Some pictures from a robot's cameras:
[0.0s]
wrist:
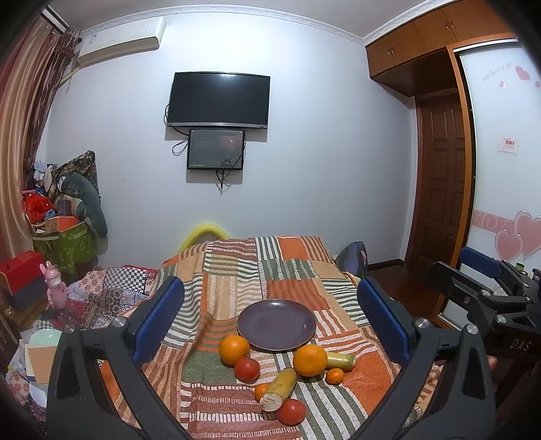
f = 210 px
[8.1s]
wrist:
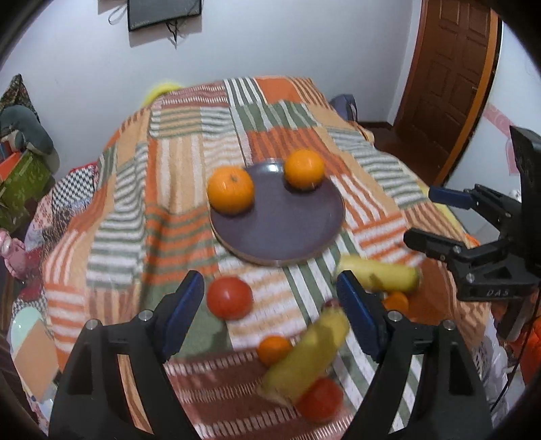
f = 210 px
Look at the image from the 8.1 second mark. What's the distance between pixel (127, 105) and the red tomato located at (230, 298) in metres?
1.3 m.
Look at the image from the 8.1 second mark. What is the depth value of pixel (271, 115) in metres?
0.5 m.
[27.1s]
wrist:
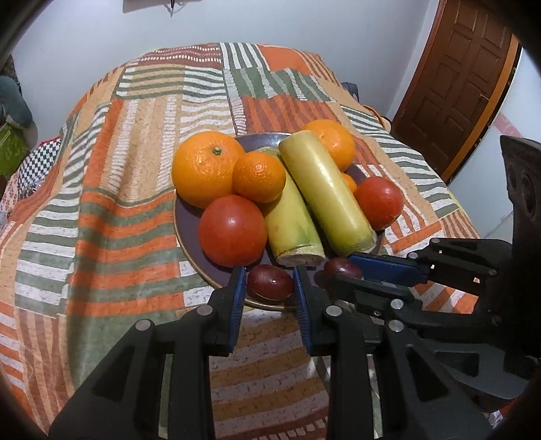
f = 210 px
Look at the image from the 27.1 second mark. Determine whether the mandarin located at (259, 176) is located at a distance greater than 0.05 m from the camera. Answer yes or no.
Yes.
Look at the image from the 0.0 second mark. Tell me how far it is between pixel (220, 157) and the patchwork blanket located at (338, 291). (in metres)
1.1 m.
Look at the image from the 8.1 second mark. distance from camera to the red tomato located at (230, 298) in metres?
0.2 m.
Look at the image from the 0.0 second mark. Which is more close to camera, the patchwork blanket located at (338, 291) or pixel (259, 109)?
The patchwork blanket located at (338, 291).
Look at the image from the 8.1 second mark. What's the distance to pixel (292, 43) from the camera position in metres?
1.0 m.
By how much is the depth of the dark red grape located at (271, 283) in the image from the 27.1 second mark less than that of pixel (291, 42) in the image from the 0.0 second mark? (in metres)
1.2 m.
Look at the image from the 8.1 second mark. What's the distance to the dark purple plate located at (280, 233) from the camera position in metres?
0.3 m.
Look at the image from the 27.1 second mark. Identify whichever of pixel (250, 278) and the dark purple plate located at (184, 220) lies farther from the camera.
The dark purple plate located at (184, 220).
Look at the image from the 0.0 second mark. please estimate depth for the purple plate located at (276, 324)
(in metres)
0.5 m.
